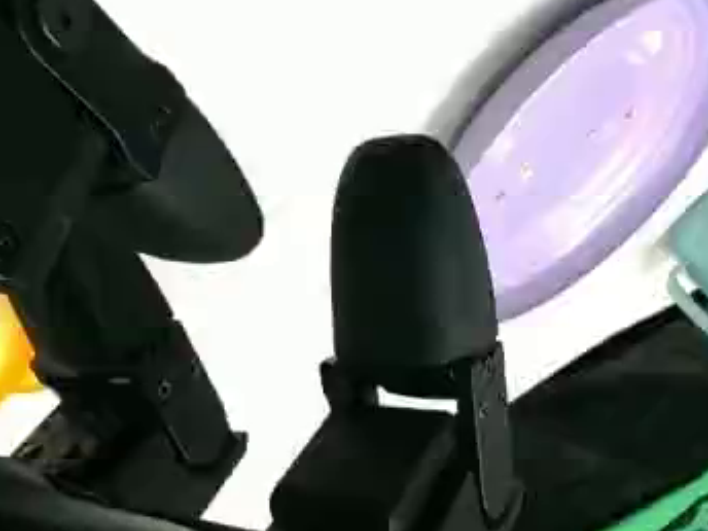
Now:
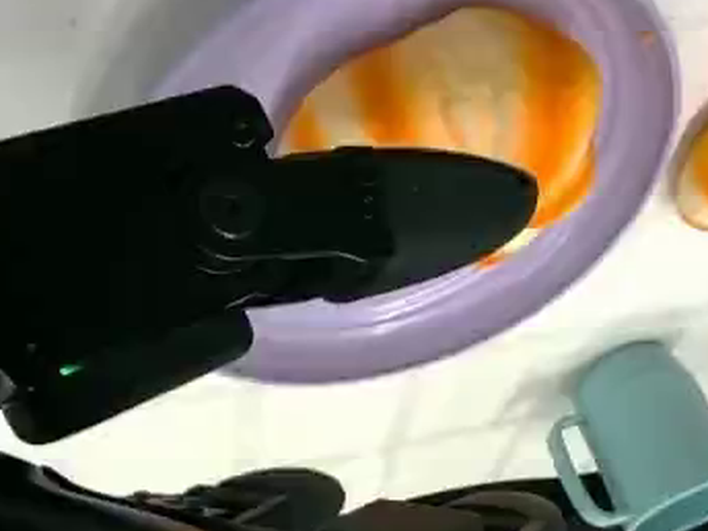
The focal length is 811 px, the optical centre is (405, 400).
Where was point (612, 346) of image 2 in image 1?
[692, 202]
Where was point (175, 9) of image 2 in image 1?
[449, 116]
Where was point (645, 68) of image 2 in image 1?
out of view
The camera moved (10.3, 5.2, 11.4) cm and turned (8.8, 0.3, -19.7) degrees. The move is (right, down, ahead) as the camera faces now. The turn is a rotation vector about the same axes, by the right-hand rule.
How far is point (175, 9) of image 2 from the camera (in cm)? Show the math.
Same point in image 1: (449, 116)
Lens distortion: small
Corrected for the turn = (449, 116) rotated by (-8.8, -0.3, 19.7) degrees = (512, 277)
Parallax in x = 512 - 175 = 337 px
Pixels from centre = 512 - 405 = 107 px
Depth = (focal length * move right - pixels from centre * move ahead) / parallax = (811 * 10.3 - 107 * 11.4) / 337 = (8353.3 - 1219.8) / 337 = 7133.5 / 337 = 21.2 cm
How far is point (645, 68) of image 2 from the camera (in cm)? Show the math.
Same point in image 1: out of view, so can't triangulate
Estimated depth: about 26.1 cm
